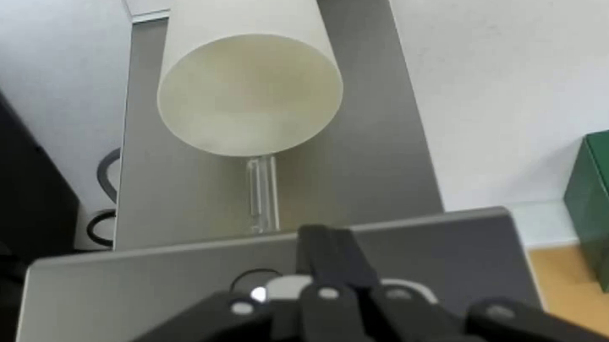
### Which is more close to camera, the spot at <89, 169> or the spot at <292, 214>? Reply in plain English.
Between the spot at <89, 169> and the spot at <292, 214>, the one closer to the camera is the spot at <292, 214>.

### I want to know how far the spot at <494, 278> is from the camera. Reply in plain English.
Judging by eye, the spot at <494, 278> is 8.5 inches from the camera.

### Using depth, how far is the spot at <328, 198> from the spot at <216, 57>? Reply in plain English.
The distance of the spot at <328, 198> from the spot at <216, 57> is about 4.1 inches.

